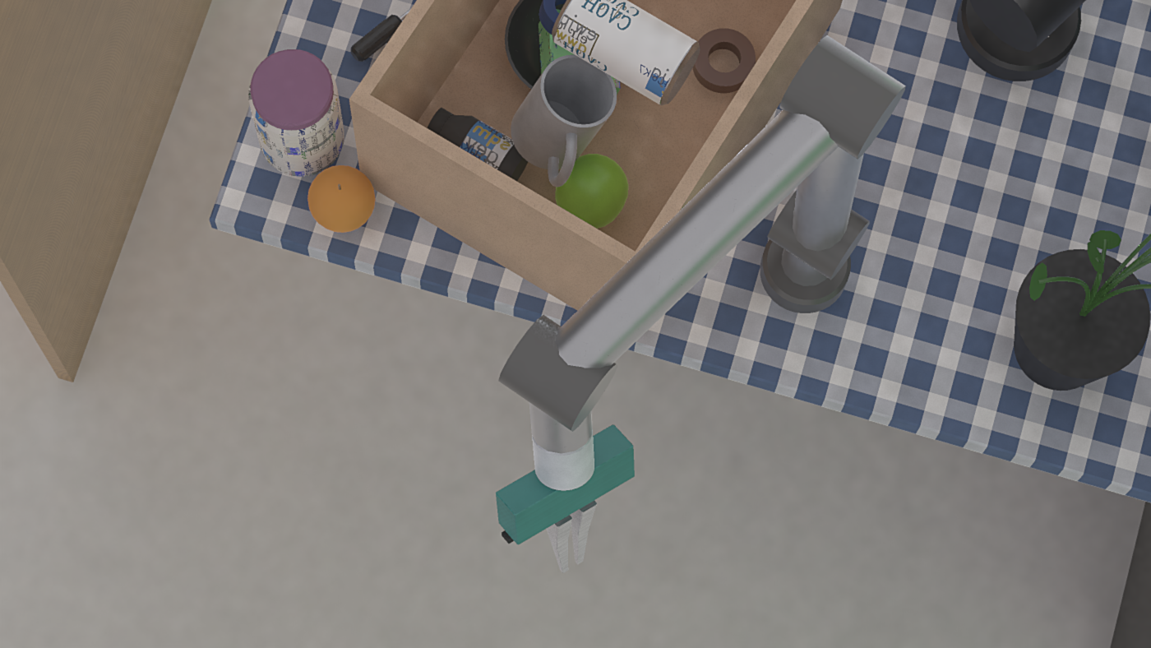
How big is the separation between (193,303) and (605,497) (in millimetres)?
580

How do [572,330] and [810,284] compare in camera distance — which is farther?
[810,284]

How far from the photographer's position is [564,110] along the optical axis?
2.56 meters

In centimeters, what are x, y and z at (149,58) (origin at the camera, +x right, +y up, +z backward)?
(-52.2, 32.5, -332.7)

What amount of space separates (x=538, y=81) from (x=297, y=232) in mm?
293

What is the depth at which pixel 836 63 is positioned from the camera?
1977 millimetres

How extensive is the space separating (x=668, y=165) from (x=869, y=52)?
231 mm

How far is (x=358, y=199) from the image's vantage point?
254.3cm

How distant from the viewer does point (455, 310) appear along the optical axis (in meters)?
3.46

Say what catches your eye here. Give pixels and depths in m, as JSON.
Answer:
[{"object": "screwdriver", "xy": [376, 37], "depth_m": 2.626}]

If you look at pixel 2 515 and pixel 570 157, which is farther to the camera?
pixel 2 515

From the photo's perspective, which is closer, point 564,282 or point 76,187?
point 564,282

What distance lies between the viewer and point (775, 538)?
3.39 meters

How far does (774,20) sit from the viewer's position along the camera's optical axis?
2659mm

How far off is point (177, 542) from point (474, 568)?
0.37m

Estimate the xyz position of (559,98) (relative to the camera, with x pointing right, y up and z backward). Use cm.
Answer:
(-1.5, 21.2, -255.5)

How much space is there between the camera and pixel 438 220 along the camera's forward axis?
257.2cm

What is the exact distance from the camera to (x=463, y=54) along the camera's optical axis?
8.664 feet
